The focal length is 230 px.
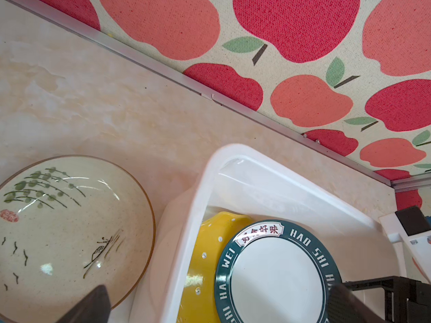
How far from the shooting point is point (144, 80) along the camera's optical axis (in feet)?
1.284

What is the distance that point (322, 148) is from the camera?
0.629 meters

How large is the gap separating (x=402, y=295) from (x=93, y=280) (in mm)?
348

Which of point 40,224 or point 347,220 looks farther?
point 347,220

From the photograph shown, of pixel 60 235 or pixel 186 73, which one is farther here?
pixel 186 73

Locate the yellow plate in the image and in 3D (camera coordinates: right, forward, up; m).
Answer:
[198, 283], at (-0.022, 0.295, -0.147)

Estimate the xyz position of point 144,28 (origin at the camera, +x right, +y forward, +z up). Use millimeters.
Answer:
(-117, 385, 206)

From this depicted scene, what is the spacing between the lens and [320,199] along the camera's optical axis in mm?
270

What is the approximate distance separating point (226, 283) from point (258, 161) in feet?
0.510

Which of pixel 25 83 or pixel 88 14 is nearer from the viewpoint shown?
pixel 25 83

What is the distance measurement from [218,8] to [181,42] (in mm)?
88

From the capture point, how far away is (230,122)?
0.461 metres

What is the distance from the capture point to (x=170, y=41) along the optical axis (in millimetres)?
400

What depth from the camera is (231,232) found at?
0.320 meters

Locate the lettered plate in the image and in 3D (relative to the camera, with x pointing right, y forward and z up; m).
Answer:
(276,290), at (0.078, 0.289, -0.154)

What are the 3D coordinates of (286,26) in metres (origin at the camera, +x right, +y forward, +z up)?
(0.110, 0.355, 0.195)

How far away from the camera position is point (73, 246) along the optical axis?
28.0cm

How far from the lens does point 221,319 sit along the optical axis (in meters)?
0.271

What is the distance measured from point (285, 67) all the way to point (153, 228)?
13.55 inches
